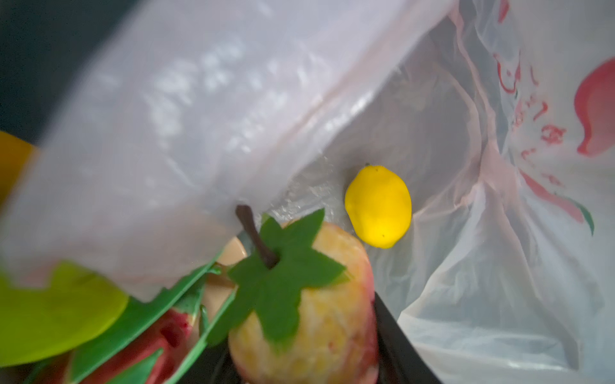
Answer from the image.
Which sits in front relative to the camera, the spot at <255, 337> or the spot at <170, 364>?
The spot at <255, 337>
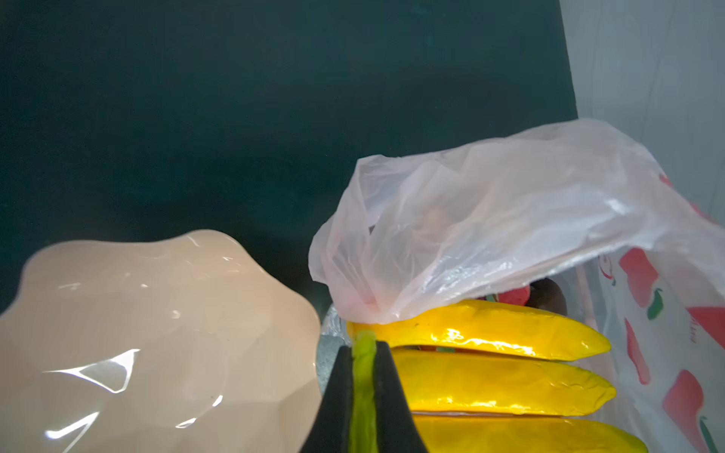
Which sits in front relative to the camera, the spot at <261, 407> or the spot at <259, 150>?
The spot at <261, 407>
